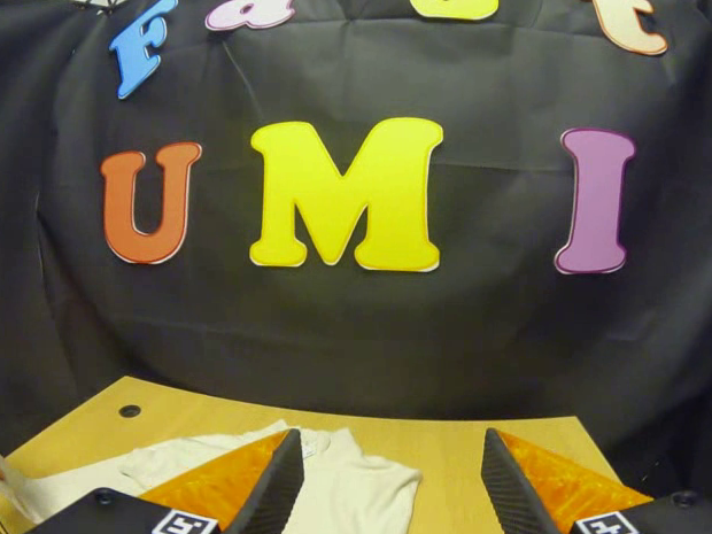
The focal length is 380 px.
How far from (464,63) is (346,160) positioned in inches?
13.67

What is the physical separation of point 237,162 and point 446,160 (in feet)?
1.382

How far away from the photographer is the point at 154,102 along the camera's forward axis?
731mm

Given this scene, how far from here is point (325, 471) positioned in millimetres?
546

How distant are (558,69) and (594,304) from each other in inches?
23.13

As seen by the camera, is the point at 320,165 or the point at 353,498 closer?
the point at 353,498

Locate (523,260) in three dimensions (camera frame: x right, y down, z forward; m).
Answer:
(0.315, -0.018, 0.648)

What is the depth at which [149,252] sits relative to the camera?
0.776 metres

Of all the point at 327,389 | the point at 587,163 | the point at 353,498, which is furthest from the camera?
the point at 327,389

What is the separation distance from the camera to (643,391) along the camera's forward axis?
2.057 ft

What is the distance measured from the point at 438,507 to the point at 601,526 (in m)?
0.554

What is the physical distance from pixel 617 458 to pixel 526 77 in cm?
107.6

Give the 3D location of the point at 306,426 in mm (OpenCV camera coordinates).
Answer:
(-112, 376, 703)

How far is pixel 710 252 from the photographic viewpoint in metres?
0.558

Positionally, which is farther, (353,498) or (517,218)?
(517,218)

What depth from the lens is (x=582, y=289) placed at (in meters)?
0.640

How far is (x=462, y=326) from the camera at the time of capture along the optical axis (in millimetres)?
689

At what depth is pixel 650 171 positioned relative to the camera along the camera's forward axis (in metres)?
0.580

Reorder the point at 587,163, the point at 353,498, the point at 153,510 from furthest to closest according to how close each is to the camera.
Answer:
the point at 587,163, the point at 353,498, the point at 153,510

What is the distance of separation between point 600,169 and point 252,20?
0.893 m

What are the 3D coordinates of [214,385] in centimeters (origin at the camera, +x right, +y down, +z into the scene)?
(-34.8, 31.5, 80.0)

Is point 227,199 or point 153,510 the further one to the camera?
point 227,199

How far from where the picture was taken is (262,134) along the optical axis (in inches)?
27.57
